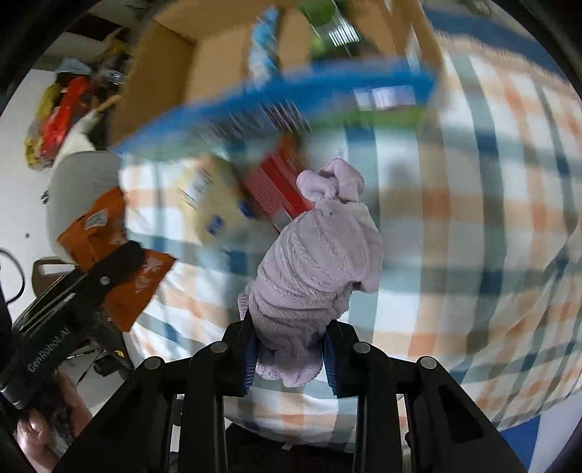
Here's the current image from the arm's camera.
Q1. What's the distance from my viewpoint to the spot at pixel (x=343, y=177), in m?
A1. 0.095 meters from the camera.

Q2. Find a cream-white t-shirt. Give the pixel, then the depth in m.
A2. I can't spot any cream-white t-shirt.

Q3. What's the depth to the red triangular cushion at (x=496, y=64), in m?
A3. There isn't a red triangular cushion in this view.

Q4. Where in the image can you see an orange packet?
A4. (x=113, y=233)

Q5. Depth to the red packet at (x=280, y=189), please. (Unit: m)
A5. I'd say 0.224 meters.

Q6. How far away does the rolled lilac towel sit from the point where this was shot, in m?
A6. It's roughly 0.082 meters from the lens.

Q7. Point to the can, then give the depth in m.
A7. This image doesn't seem to have a can in it.

